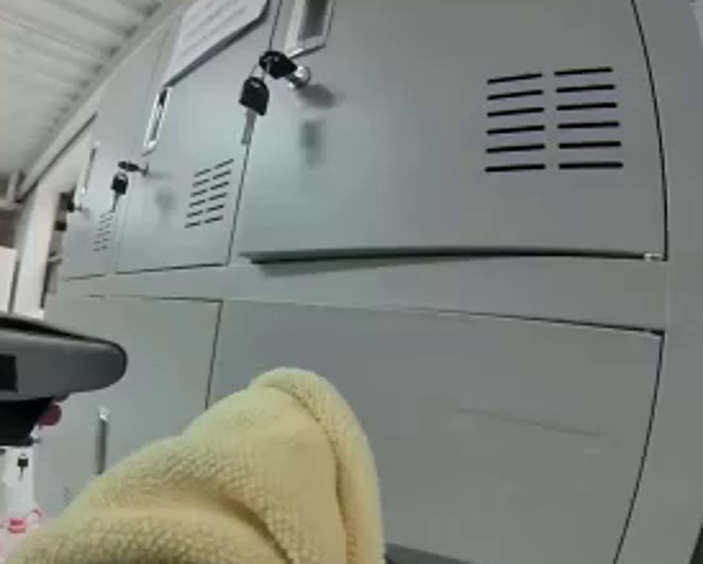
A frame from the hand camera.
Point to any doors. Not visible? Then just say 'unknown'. (x=450, y=137)
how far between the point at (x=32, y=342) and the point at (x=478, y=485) Approx. 9.2 inches.
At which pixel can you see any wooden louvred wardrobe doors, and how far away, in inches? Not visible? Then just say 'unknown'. unknown
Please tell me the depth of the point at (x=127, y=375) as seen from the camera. Approx. 15.1 inches.
